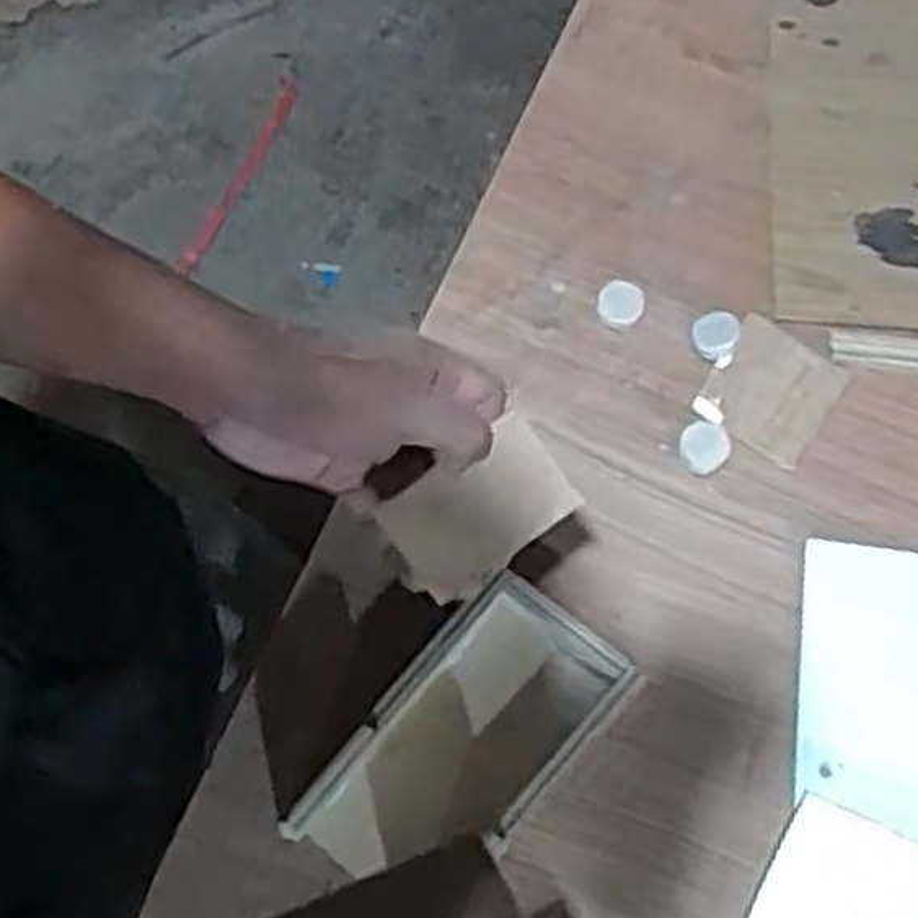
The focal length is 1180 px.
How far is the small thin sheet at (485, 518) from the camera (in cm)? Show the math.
Edges: (399, 568), (563, 469)
Real size: about 8.2 cm
Size in pixels = sqrt((563 - 399)^2 + (568 - 469)^2) = 192 px
Distance from the camera = focal length * real size / size in pixels = 1180 * 8.2 / 192 = 50.4 cm
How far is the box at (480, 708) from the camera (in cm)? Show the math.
Edges: (570, 616), (348, 875)
Real size: about 18.4 cm
Size in pixels = sqrt((570 - 348)^2 + (875 - 616)^2) = 341 px
Distance from the camera = focal length * real size / size in pixels = 1180 * 18.4 / 341 = 63.7 cm
